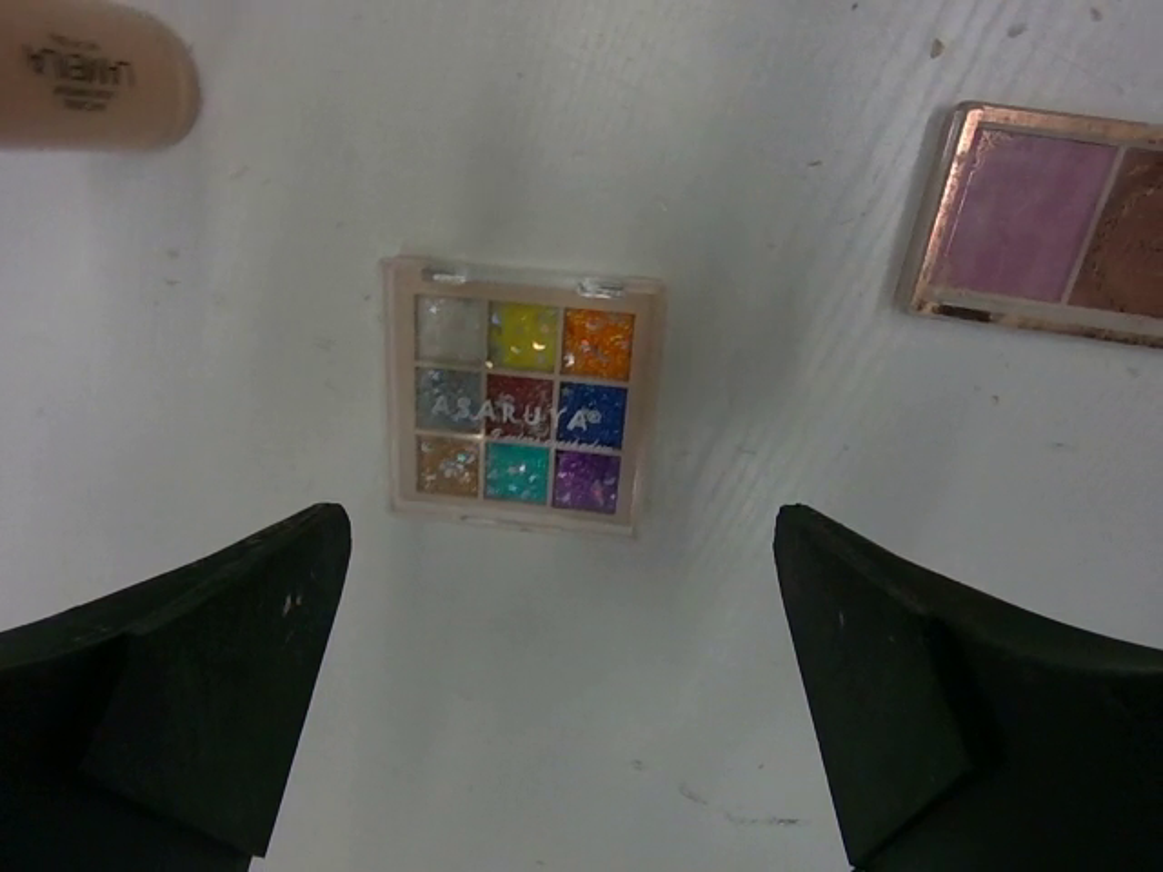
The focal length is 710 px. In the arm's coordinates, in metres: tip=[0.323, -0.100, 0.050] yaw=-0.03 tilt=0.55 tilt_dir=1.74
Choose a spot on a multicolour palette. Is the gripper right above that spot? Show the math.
Multicolour palette: at (524, 391)
Where the gripper would land: (584, 451)
Offset right in the image ≈ -0.015 m
Offset up in the image ≈ 0.016 m
Image right, in the arm's axes = (cos(yaw), sin(yaw)) = (cos(-0.03), sin(-0.03)) = (1.000, -0.030)
Image up, in the arm's axes = (-sin(yaw), cos(yaw)) = (0.030, 1.000)
Move = offset right × image right + offset up × image up = -0.015 × (1.000, -0.030) + 0.016 × (0.030, 1.000) = (-0.015, 0.016) m
Target = tip + move = (0.323, -0.100) + (-0.015, 0.016) = (0.308, -0.084) m
Length of the move = √((-0.015)² + 0.016²) = 0.022 m
Lined up (within 0.02 m)? 0.022 ≥ 0.02, so no
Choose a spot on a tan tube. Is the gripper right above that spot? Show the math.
Tan tube: at (91, 73)
Where the gripper would land: (584, 451)
Offset right in the image ≈ -0.096 m
Offset up in the image ≈ 0.089 m
Image right, in the arm's axes = (cos(yaw), sin(yaw)) = (cos(-0.03), sin(-0.03)) = (1.000, -0.030)
Image up, in the arm's axes = (-sin(yaw), cos(yaw)) = (0.030, 1.000)
Move = offset right × image right + offset up × image up = -0.096 × (1.000, -0.030) + 0.089 × (0.030, 1.000) = (-0.093, 0.092) m
Target = tip + move = (0.323, -0.100) + (-0.093, 0.092) = (0.230, -0.008) m
Length of the move = √((-0.093)² + 0.092²) = 0.131 m
Lined up (within 0.02 m)? 0.131 ≥ 0.02, so no
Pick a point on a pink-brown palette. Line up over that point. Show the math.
Pink-brown palette: at (1045, 222)
Where the gripper would land: (584, 451)
Offset right in the image ≈ 0.105 m
Offset up in the image ≈ 0.058 m
Image right, in the arm's axes = (cos(yaw), sin(yaw)) = (cos(-0.03), sin(-0.03)) = (1.000, -0.030)
Image up, in the arm's axes = (-sin(yaw), cos(yaw)) = (0.030, 1.000)
Move = offset right × image right + offset up × image up = 0.105 × (1.000, -0.030) + 0.058 × (0.030, 1.000) = (0.107, 0.055) m
Target = tip + move = (0.323, -0.100) + (0.107, 0.055) = (0.430, -0.045) m
Length of the move = √(0.107² + 0.055²) = 0.120 m
Lined up before moving (within 0.02 m)? 0.120 ≥ 0.02, so no
